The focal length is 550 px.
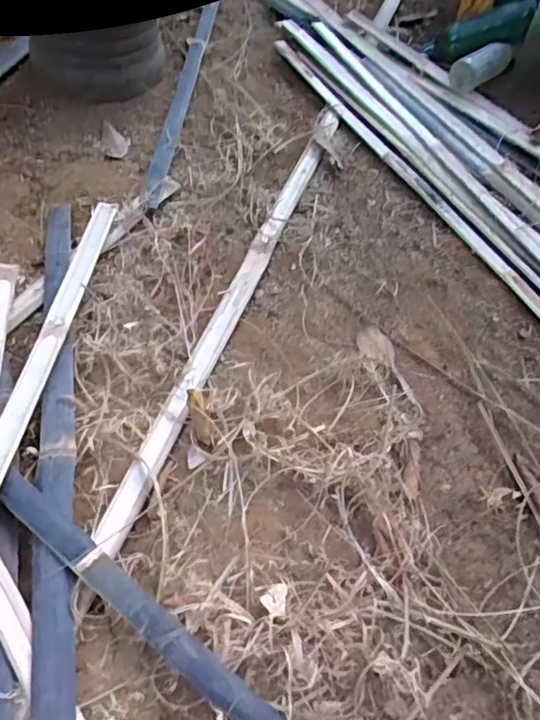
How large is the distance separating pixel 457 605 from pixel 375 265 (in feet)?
1.62

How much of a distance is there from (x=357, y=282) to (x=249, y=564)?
1.477 feet

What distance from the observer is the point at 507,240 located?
0.91 m

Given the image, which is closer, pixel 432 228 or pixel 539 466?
pixel 539 466

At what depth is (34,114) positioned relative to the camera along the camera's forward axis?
3.223 ft

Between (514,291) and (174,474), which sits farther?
(514,291)

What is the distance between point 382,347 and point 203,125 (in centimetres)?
54.6

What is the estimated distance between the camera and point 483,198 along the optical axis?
0.95 metres

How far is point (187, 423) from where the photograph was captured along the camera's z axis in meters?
0.66

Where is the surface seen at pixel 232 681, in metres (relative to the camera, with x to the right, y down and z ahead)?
(-0.034, 0.288, 0.497)

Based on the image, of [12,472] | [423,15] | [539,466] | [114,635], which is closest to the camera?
[114,635]

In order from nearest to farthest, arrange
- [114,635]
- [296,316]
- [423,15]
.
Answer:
[114,635] < [296,316] < [423,15]

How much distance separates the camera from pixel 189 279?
0.80 meters

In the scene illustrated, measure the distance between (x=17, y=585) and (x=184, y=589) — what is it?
161 millimetres

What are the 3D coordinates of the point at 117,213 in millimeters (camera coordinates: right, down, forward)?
(-234, -225, 853)

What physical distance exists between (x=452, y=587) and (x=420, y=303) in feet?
1.31

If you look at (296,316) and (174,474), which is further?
(296,316)

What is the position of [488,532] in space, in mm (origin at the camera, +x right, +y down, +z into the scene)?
(251, 197, 635)

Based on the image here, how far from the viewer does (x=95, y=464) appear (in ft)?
2.08

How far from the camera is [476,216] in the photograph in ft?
3.06

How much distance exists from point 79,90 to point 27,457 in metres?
0.71

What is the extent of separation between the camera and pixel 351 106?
1.06 m

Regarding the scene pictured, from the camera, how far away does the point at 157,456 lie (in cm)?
63.2
